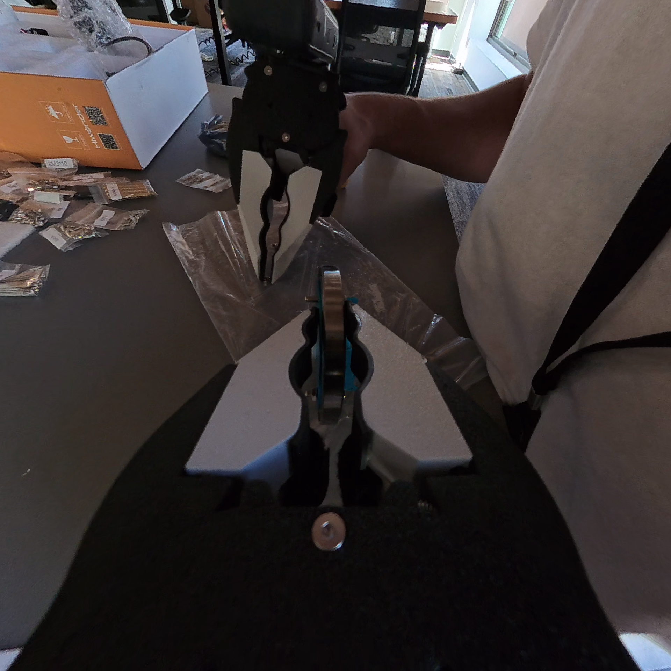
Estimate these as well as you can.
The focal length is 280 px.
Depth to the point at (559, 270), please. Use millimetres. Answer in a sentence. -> The distance from the camera to the point at (559, 270) comes out to 179 millimetres.
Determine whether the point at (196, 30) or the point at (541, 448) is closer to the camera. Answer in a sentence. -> Looking at the point at (196, 30) and the point at (541, 448), what sits nearer the lens is the point at (541, 448).
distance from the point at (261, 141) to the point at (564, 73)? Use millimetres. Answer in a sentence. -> The straight-line distance between the point at (261, 141) and the point at (564, 73) is 206 millimetres.
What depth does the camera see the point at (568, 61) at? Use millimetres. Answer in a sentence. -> From where the picture was taken, the point at (568, 61) is about 172 millimetres away.
